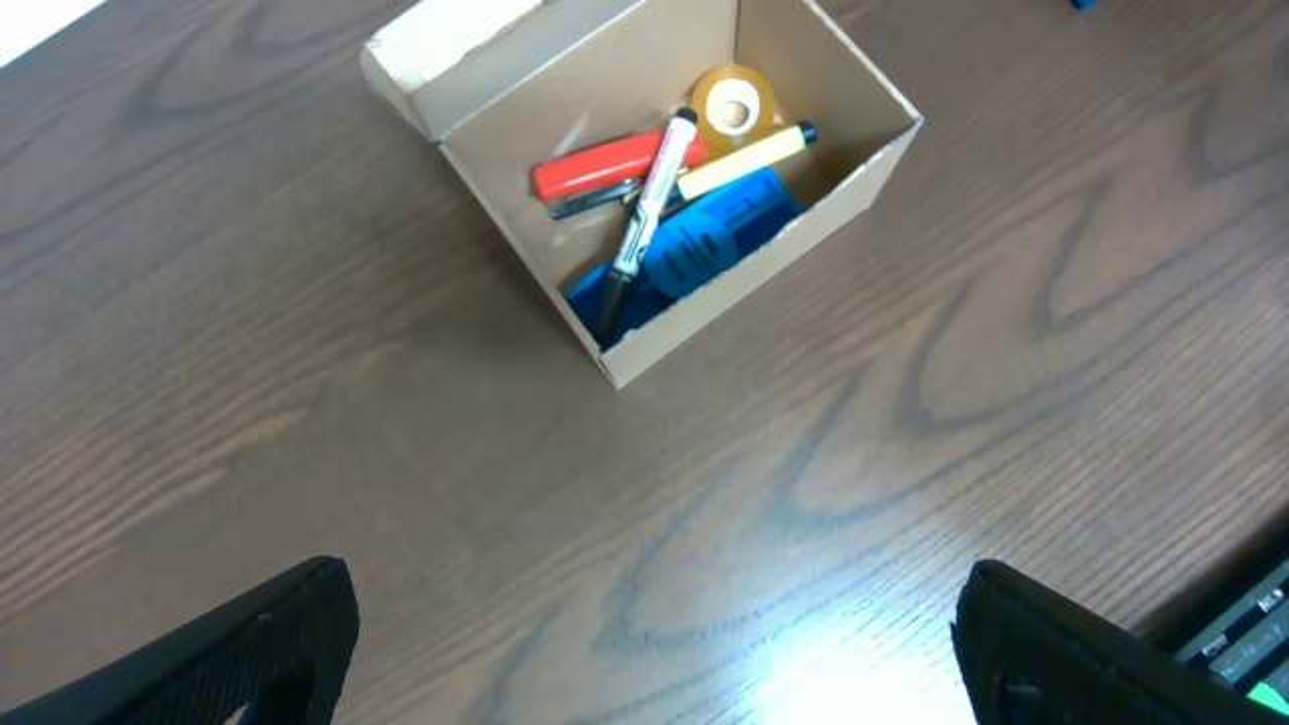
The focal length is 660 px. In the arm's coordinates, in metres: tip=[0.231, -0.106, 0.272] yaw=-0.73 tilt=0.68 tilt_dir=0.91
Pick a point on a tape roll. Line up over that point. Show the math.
Tape roll: at (736, 103)
Going straight down, the gripper lands at: (675, 534)
Gap right in the picture ≈ 0.039 m
Gap up in the picture ≈ 0.258 m
Picture right, in the arm's axes = (cos(yaw), sin(yaw)) = (cos(-0.73), sin(-0.73)) = (0.745, -0.667)
Picture up, in the arm's axes = (-sin(yaw), cos(yaw)) = (0.667, 0.745)
Move = gap right × picture right + gap up × picture up = 0.039 × (0.745, -0.667) + 0.258 × (0.667, 0.745) = (0.201, 0.166) m
Goal = tip + move = (0.231, -0.106) + (0.201, 0.166) = (0.432, 0.060) m
Distance to move = √(0.201² + 0.166²) = 0.261 m
Lined up to begin with (within 0.02 m)? 0.261 ≥ 0.02, so no
